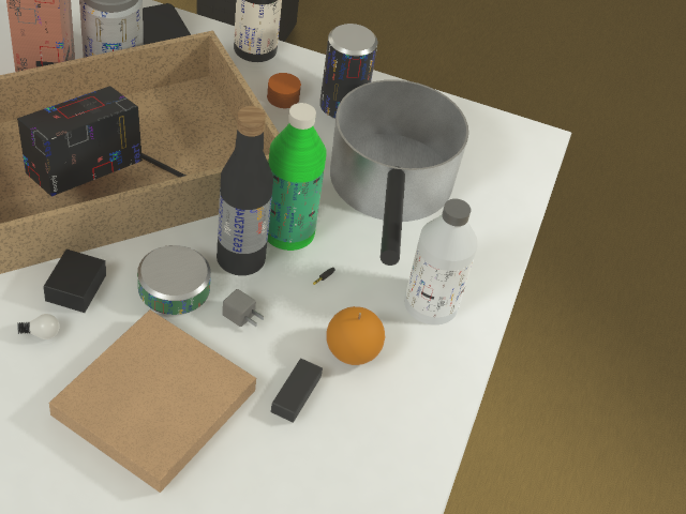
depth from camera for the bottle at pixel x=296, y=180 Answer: approx. 4.3 feet
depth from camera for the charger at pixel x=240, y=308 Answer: approx. 4.3 feet
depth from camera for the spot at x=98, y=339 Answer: approx. 4.2 feet
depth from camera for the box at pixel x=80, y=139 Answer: approx. 4.3 feet
